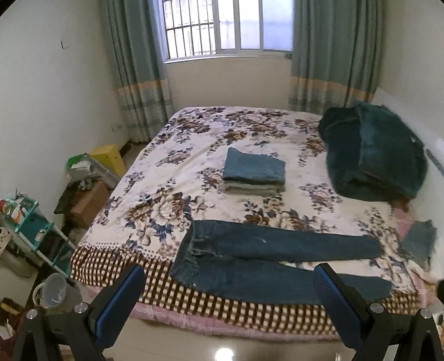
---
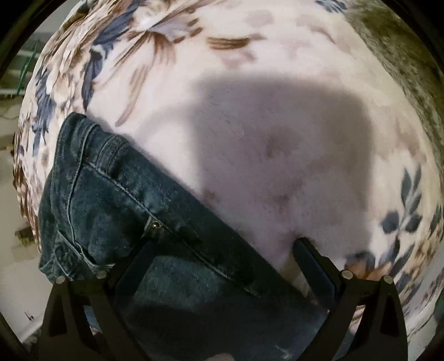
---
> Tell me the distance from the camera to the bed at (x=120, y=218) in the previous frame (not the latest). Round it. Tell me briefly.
About 93 centimeters.
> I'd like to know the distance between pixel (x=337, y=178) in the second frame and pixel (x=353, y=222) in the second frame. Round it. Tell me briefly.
It comes to 3 centimeters.
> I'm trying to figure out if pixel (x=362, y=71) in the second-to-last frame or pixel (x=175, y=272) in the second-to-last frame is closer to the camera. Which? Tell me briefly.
Pixel (x=175, y=272) in the second-to-last frame sits closer.
